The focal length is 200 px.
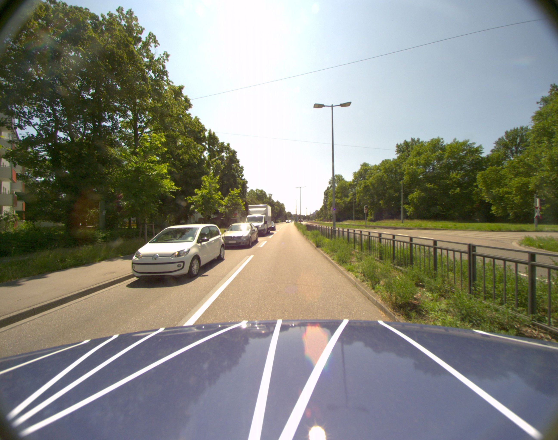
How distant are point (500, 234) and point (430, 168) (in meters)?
45.3

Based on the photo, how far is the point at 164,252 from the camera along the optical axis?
208 inches

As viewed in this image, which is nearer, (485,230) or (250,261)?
(250,261)

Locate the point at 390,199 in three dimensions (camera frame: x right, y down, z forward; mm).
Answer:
(33332, -6727, 59210)

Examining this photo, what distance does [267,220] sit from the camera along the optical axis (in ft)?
70.4

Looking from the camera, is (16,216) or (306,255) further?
(16,216)

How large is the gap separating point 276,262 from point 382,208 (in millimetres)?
66109

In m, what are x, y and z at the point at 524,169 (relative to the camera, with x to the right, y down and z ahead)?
(42.85, -9.27, 34.36)

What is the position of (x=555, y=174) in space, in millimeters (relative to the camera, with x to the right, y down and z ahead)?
(38422, -6637, 27348)

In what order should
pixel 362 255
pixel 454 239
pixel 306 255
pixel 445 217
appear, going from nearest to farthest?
pixel 362 255, pixel 306 255, pixel 454 239, pixel 445 217

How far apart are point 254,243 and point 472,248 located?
12718mm

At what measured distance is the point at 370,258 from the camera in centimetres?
672

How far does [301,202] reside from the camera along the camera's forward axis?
42.9 m

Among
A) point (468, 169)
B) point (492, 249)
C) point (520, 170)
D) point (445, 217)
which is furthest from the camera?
point (468, 169)

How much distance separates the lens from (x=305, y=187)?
42.7 meters

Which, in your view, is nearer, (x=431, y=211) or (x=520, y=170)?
(x=520, y=170)

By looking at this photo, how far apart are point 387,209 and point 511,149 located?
44.8 metres

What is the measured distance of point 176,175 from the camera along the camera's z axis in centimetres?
2267

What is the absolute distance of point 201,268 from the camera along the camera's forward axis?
5895 millimetres

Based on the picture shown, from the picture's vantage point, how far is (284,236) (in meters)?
19.4

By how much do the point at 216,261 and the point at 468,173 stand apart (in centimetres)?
6327

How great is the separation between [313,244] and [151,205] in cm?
944

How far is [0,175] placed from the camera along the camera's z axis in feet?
62.4
